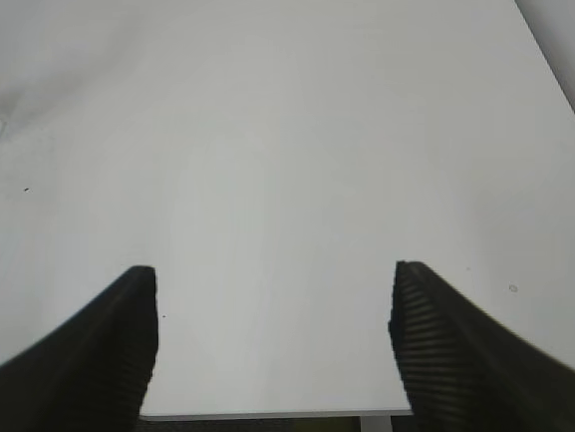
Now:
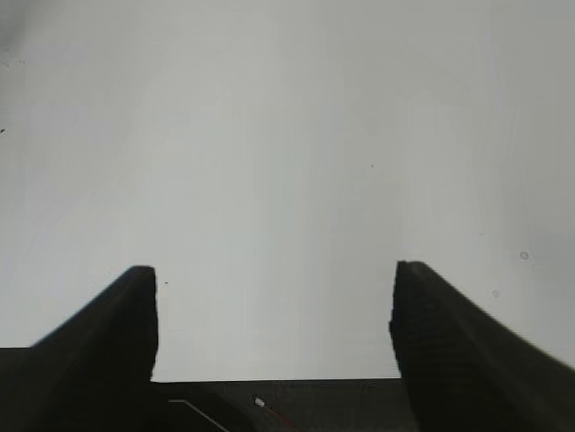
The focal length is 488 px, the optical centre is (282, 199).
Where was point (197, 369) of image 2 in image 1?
[186, 400]
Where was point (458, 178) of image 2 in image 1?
[437, 220]
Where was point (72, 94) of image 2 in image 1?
[85, 157]
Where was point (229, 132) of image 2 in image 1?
[225, 185]
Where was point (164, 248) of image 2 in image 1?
[159, 283]
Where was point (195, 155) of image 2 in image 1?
[194, 203]
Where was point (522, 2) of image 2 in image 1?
[471, 94]
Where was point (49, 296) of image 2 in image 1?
[37, 329]
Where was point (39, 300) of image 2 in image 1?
[27, 332]
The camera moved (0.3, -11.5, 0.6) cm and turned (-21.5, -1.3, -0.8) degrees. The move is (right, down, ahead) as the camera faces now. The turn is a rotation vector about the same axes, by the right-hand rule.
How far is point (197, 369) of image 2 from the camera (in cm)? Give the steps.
In image 1: (186, 400)
Lens distortion: small
Corrected for the turn = (186, 400) rotated by (21.5, 1.3, 0.8) degrees = (203, 205)
Parallax in y = 205 - 369 = -164 px
Pixels from centre = 205 - 199 = 6 px
Depth = (focal length · move down - pixels from centre · move ahead) / parallax = (488 · (-11.5) - 6 · 0.6) / (-164) = (-5612 - 3.6) / (-164) = -5615.6 / (-164) = 34.2 cm
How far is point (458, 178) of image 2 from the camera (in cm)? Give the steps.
In image 1: (437, 220)
Lens distortion: small
Corrected for the turn = (437, 220) rotated by (21.5, 1.3, 0.8) degrees = (460, 33)
Parallax in y = 33 - 178 = -145 px
Pixels from centre = 33 - 199 = -166 px
Depth = (focal length · move down - pixels from centre · move ahead) / parallax = (488 · (-11.5) - (-166) · 0.6) / (-145) = (-5612 - (-99.6)) / (-145) = -5512.4 / (-145) = 38.0 cm
